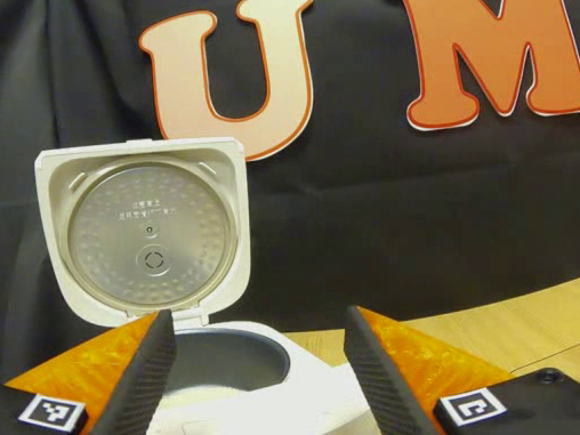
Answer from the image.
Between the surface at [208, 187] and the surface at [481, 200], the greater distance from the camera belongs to the surface at [481, 200].
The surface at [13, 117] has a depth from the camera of 55.5 cm.
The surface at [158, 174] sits 38.0 cm from the camera.
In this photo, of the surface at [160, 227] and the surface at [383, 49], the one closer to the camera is the surface at [160, 227].
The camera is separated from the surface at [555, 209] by 50.1 cm.
